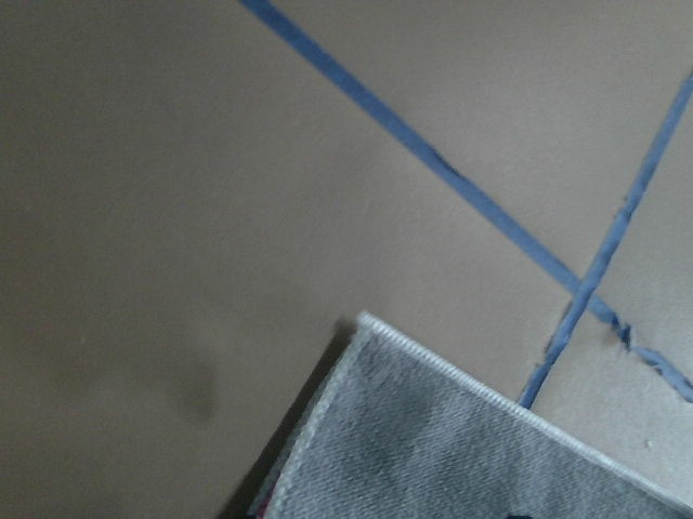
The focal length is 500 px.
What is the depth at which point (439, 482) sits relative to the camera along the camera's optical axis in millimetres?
226

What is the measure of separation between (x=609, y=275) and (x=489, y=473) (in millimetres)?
125

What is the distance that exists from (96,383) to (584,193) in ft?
0.82

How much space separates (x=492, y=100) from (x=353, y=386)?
0.16 meters

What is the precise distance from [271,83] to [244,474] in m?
0.16

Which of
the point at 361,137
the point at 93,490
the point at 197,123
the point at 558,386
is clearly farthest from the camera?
the point at 558,386

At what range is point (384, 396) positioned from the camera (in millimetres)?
222

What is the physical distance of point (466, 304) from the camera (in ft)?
0.79

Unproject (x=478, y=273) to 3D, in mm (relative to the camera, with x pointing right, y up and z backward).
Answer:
(64, -5, -245)

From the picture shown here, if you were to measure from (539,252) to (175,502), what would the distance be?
202mm

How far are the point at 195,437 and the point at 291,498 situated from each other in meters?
0.05

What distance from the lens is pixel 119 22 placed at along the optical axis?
199mm

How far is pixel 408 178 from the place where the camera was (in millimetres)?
236

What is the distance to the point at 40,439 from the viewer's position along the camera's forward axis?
178 millimetres

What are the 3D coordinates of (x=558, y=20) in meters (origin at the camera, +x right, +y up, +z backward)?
(0.116, 0.134, -0.276)

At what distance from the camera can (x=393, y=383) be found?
0.734 ft

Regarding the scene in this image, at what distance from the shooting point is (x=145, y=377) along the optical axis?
0.628ft

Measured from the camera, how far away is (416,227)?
236mm

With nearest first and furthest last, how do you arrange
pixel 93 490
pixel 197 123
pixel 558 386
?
pixel 93 490 → pixel 197 123 → pixel 558 386

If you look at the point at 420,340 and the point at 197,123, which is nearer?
the point at 197,123

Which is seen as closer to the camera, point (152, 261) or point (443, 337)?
point (152, 261)

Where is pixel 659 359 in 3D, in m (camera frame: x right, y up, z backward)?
(0.175, -0.054, -0.281)

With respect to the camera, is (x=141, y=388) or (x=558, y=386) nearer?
(x=141, y=388)
